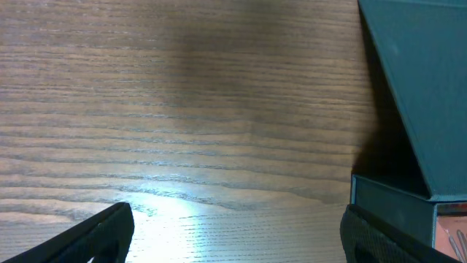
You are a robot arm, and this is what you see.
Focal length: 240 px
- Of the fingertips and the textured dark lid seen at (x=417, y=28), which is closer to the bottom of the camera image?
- The fingertips are nearer the bottom of the camera image than the textured dark lid seen at (x=417, y=28).
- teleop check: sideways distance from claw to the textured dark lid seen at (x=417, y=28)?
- It comes to 16.5 centimetres to the right.
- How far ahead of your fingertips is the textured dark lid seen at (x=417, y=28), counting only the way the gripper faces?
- Roughly 16.1 centimetres ahead of the tips.
